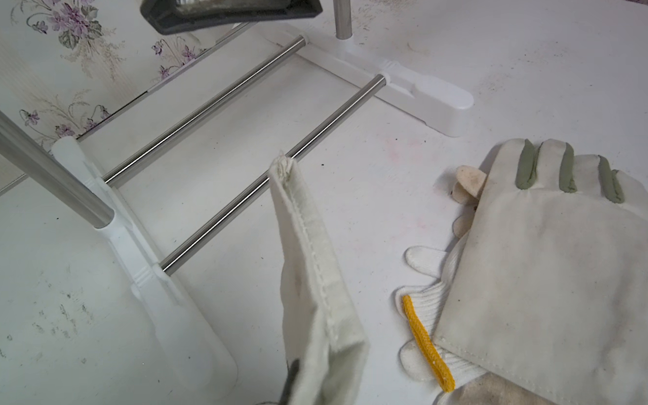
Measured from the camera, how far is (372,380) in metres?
0.28

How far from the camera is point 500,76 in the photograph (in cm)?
45.3

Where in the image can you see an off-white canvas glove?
(308, 286)

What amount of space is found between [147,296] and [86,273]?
0.13 metres

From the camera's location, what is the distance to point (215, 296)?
0.34m

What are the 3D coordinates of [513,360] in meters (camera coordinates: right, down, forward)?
(0.140, 0.109, 0.251)

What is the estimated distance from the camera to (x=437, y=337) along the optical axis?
274 millimetres

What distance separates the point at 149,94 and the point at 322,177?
36.8cm

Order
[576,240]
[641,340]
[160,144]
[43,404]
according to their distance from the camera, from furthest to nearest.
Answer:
[160,144] → [43,404] → [576,240] → [641,340]

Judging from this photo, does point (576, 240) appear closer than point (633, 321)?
No

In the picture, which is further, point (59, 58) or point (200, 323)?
point (59, 58)

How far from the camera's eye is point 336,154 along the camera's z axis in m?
0.42

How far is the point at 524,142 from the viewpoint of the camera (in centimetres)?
36.7

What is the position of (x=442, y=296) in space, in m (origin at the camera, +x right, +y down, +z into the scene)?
(0.106, 0.078, 0.299)

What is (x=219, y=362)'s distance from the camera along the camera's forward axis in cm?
27.4

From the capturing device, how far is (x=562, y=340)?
24.9cm

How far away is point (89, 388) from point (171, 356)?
108 mm

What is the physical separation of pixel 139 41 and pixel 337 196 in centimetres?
43.3
